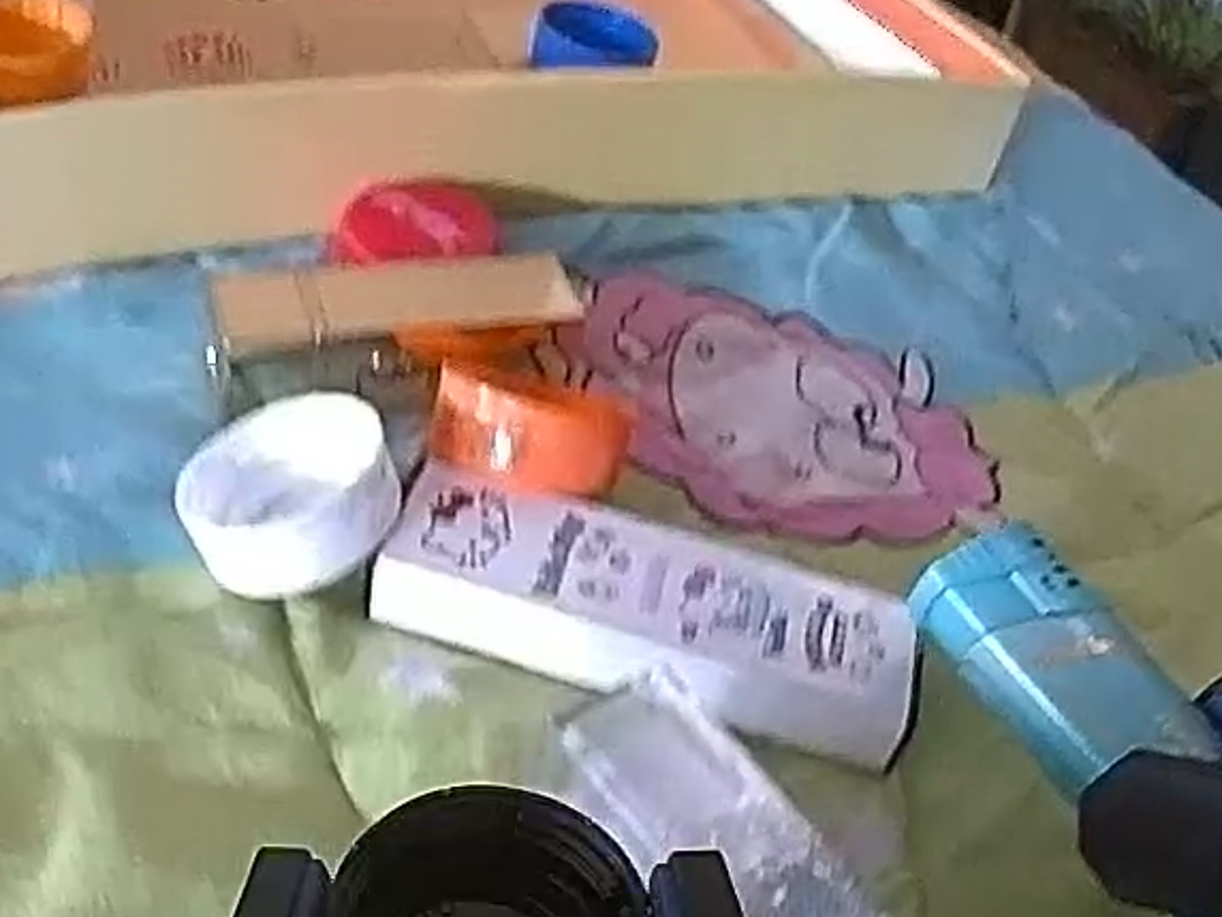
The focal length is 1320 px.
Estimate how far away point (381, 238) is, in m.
0.230
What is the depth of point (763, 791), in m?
0.153
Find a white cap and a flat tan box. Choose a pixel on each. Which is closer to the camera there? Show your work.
White cap: pixel (291, 490), depth ~ 18.2 cm
Flat tan box: pixel (396, 304), depth ~ 20.9 cm
Depths: 18.2 < 20.9
Closer: white cap
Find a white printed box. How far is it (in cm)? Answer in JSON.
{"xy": [650, 623], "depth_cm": 17.8}
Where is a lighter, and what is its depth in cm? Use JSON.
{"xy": [1060, 653], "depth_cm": 15.9}
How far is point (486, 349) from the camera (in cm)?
21.4
